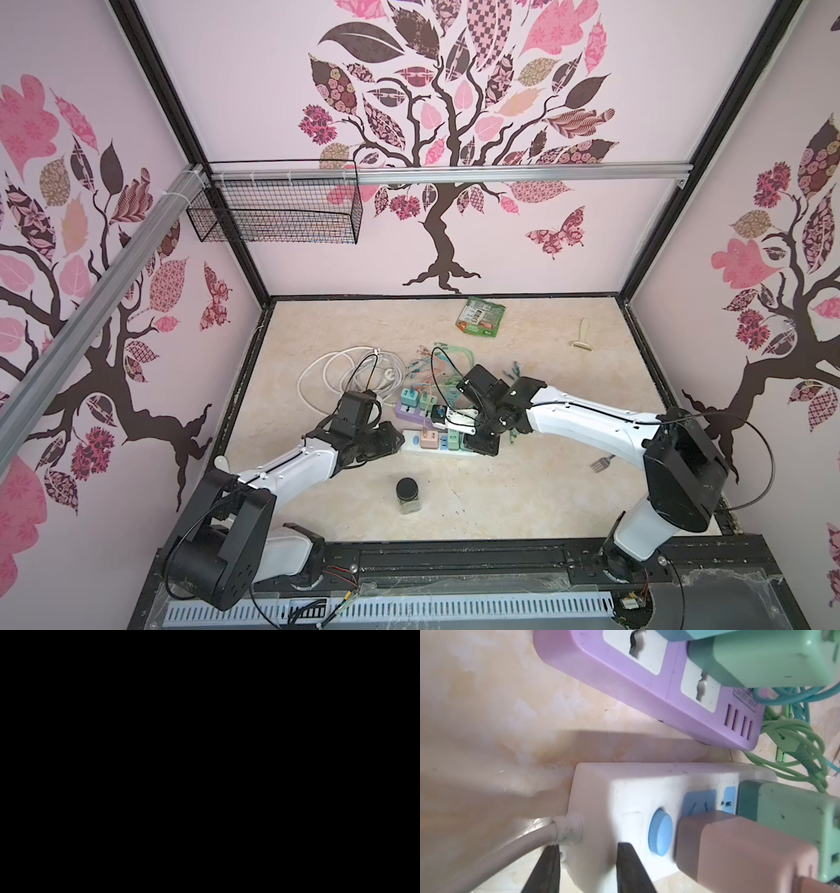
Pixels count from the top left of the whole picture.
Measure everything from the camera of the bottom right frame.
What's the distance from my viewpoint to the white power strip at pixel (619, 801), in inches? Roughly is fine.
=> The depth is 4 in.
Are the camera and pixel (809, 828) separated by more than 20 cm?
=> No
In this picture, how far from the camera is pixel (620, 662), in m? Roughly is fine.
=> Estimated at 0.09 m.
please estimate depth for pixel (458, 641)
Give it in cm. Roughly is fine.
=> That's 7 cm.
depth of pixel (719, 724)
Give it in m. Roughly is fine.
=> I'd say 0.15 m.
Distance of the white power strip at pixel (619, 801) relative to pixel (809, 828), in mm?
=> ~110 mm
